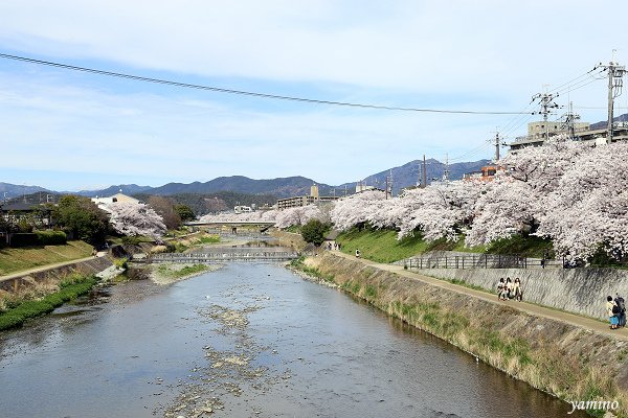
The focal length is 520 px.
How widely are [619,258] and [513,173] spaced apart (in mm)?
12627

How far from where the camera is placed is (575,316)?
23891 mm

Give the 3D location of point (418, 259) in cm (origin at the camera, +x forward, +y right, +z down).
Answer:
(4747, 945, 461)

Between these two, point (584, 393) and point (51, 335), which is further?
point (51, 335)

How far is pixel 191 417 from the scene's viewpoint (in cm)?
1927

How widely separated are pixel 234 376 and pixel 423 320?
1394 centimetres

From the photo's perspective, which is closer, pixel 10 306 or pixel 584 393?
pixel 584 393

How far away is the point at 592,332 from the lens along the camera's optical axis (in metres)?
20.2

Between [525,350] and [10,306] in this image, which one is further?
[10,306]

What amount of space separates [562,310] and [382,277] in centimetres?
2076

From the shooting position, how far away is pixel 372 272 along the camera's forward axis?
48.6 meters

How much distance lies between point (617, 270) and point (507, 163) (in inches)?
592

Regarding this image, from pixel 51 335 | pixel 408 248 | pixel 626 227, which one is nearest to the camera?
pixel 626 227

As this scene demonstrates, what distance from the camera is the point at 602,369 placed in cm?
1805

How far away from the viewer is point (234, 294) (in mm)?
48969

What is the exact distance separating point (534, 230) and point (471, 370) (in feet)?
53.8

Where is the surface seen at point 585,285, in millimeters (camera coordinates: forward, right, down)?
(24312, 12622, 3575)

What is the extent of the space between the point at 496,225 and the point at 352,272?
72.7ft

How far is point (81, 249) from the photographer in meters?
69.0

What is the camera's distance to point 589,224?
22672 mm

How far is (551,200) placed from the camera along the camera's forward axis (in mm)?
29891

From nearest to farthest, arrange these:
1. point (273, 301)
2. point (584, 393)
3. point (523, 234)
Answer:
point (584, 393) < point (523, 234) < point (273, 301)

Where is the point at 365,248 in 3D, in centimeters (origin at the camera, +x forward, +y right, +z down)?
(6825, 676, 512)
